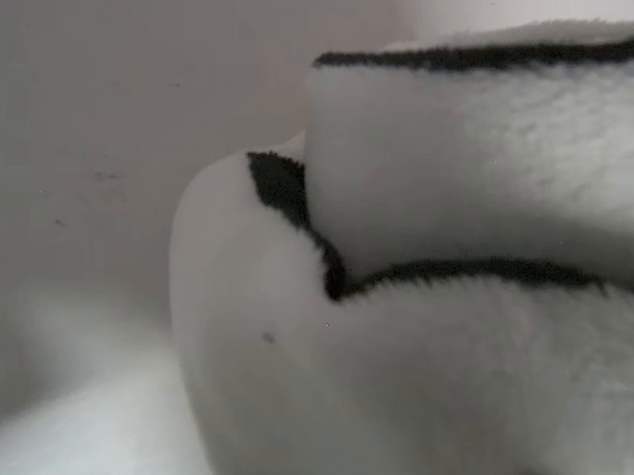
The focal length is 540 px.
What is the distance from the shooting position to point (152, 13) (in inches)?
4.63

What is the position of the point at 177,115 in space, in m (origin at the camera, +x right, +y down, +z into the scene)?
(-0.032, -0.027, 0.123)

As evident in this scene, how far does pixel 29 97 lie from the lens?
107 millimetres

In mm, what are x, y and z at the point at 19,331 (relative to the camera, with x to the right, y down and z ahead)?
(-60, 18, 111)

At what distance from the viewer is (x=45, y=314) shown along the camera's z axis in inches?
4.47

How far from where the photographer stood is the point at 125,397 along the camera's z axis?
0.407 ft

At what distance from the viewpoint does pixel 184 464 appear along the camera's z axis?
0.13 metres

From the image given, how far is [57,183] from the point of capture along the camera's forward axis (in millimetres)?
112

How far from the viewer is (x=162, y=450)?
0.426 feet

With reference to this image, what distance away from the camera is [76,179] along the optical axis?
4.47 inches

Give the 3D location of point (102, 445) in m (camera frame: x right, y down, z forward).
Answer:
(-0.047, 0.043, 0.123)

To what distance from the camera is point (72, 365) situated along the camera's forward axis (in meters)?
0.12
